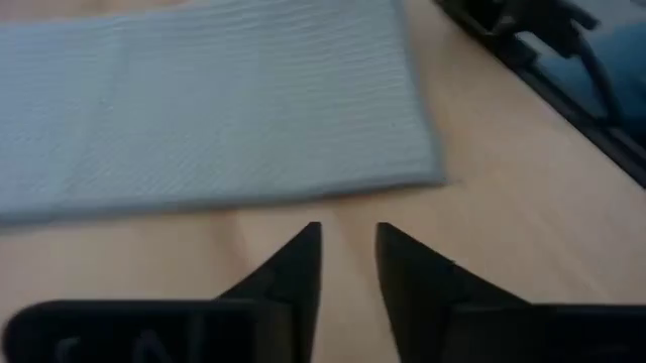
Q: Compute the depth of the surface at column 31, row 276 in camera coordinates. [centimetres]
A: around 15.4 cm
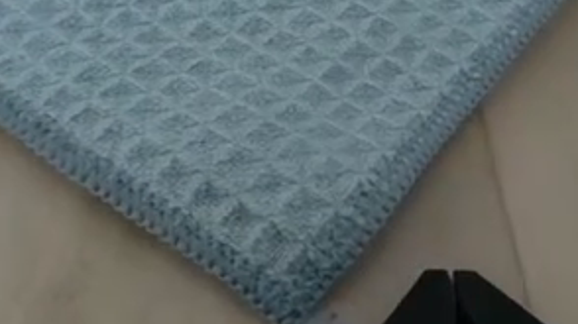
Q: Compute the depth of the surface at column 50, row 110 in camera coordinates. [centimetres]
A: around 12.5 cm
